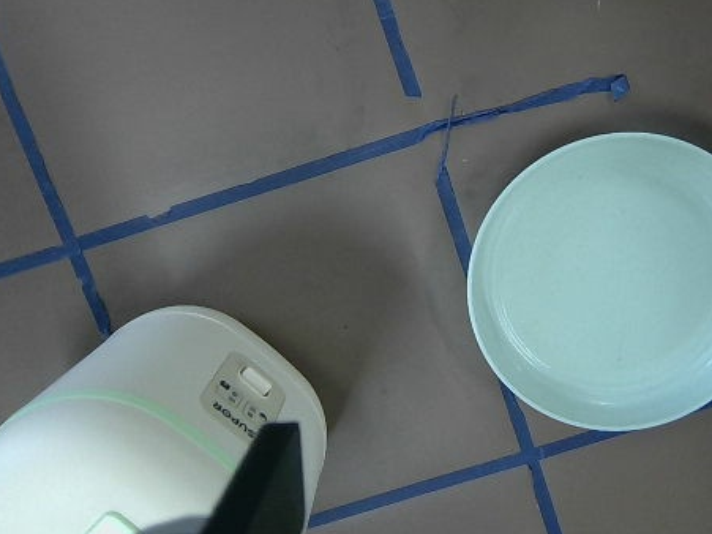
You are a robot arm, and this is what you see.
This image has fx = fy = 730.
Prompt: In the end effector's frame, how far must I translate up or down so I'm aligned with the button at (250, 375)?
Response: 0.084 m down

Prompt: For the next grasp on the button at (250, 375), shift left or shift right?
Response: left

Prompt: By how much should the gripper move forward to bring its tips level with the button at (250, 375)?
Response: ~0.240 m

